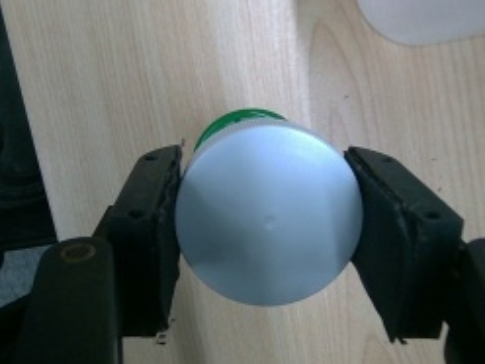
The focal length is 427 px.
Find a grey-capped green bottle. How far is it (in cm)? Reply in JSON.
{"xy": [262, 224], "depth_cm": 8.7}
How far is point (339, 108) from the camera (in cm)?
18.9
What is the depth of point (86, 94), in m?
0.19
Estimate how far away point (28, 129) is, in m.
0.27
